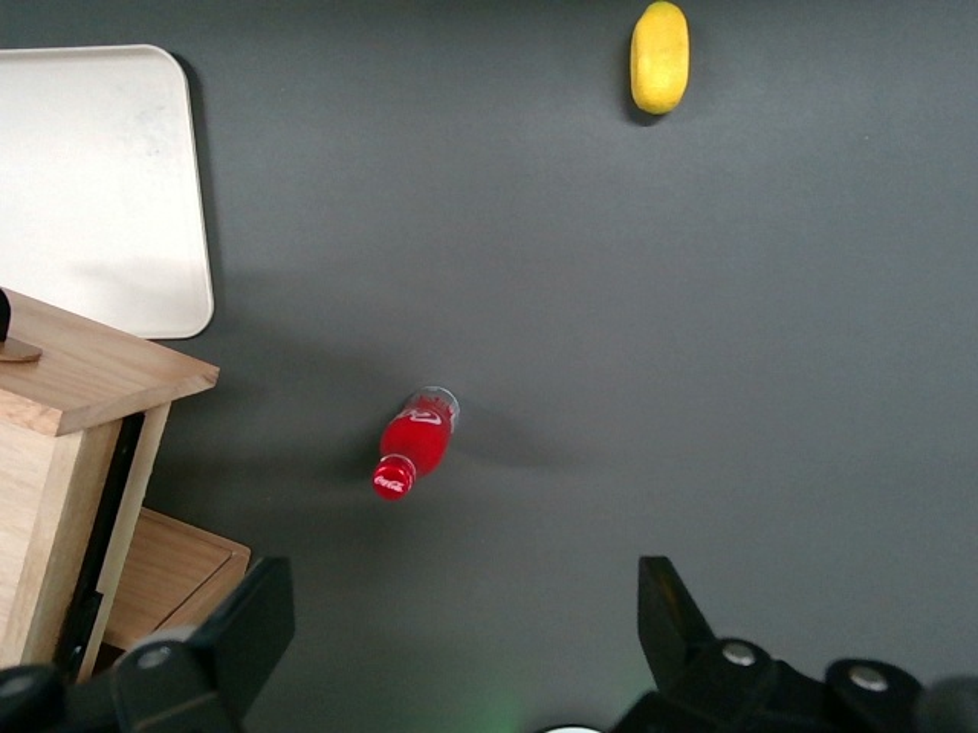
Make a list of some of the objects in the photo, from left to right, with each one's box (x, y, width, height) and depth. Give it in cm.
white tray: [0, 46, 214, 293]; 57.5 cm
wooden cabinet: [0, 290, 219, 386]; 28.4 cm
red soda bottle: [373, 386, 85, 115]; 45.1 cm
yellow mango: [631, 0, 58, 115]; 46.9 cm

